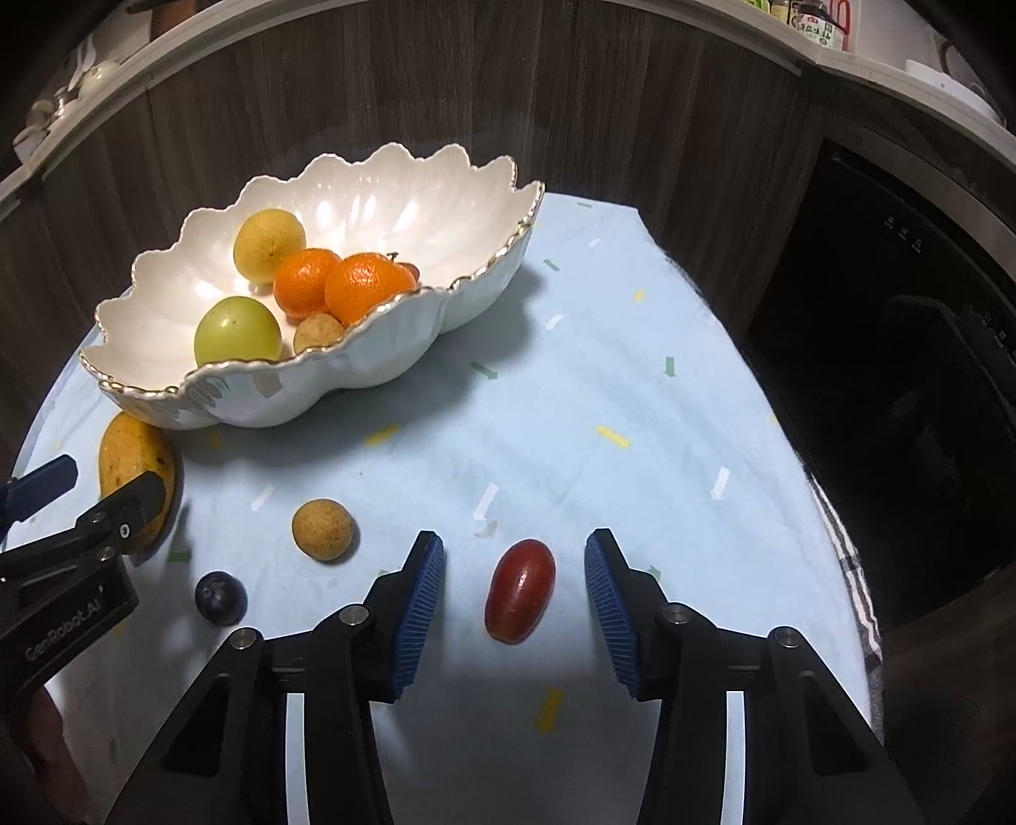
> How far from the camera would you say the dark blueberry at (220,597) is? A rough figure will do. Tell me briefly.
That's 10 centimeters.
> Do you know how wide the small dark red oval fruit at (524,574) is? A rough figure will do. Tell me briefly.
About 2 centimeters, judging by the image.
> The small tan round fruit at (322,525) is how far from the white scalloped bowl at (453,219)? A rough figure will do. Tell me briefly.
Around 22 centimeters.
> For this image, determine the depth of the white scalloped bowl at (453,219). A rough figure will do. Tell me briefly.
Roughly 24 centimeters.
